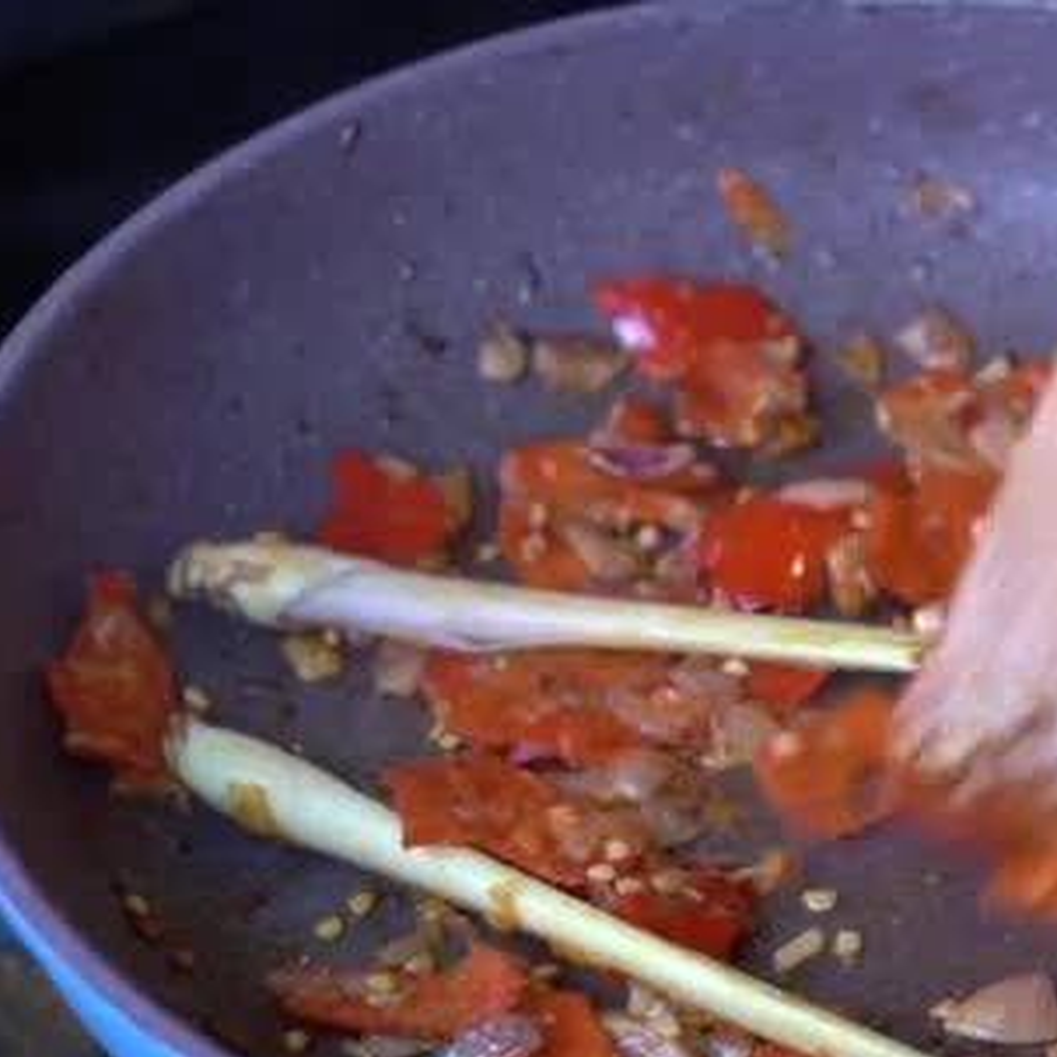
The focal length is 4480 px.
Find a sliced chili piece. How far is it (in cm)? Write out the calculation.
Pixel: (505, 817)
Opposite edges: (383, 782), (638, 852)
Size in the image = sqrt((638 - 383)**2 + (852 - 782)**2) = 264 px
True size ~ 3.1 cm
Depth = focal length * true size / size in the image = 4480 * 3.1 / 264 = 52.6 cm
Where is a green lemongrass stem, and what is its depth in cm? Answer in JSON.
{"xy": [775, 638], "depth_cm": 54.7}
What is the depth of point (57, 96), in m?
0.615
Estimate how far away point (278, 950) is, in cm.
52.6
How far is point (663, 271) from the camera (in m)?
0.607
